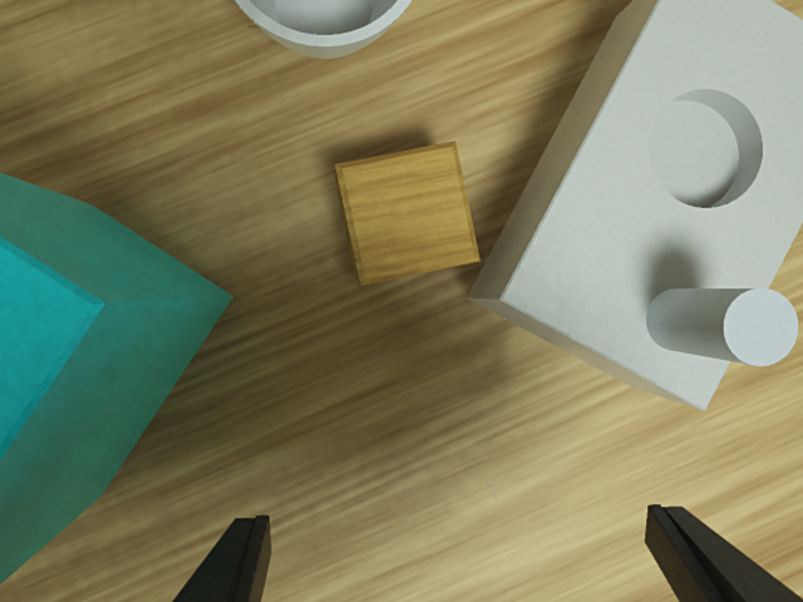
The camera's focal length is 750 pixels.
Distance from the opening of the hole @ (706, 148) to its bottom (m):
0.010
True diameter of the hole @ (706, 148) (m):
0.027
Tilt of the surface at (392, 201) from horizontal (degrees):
0
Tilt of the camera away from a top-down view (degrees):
5
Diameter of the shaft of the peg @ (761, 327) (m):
0.014
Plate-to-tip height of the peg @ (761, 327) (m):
0.034
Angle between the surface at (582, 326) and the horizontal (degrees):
0
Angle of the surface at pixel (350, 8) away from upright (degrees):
90
